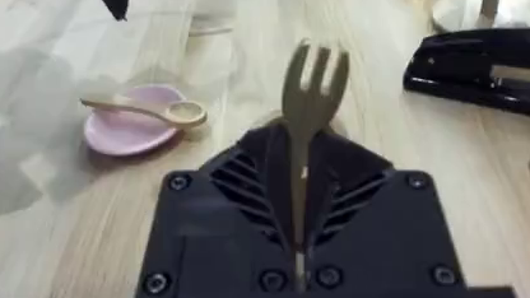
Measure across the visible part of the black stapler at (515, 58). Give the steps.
Real size ≈ 5.8 cm
Opposite edges: (515, 29), (515, 111)
Apparent size = 111 − 29 = 82 px
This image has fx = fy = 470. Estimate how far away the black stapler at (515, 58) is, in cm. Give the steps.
Distance = focal length × real size ÷ apparent size = 470 × 5.8 ÷ 82 = 33.2 cm
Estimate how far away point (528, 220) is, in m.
0.271
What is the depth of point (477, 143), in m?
0.320
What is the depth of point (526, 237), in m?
0.263
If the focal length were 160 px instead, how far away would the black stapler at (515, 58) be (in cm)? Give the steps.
Distance = focal length × real size ÷ apparent size = 160 × 5.8 ÷ 82 = 11.3 cm
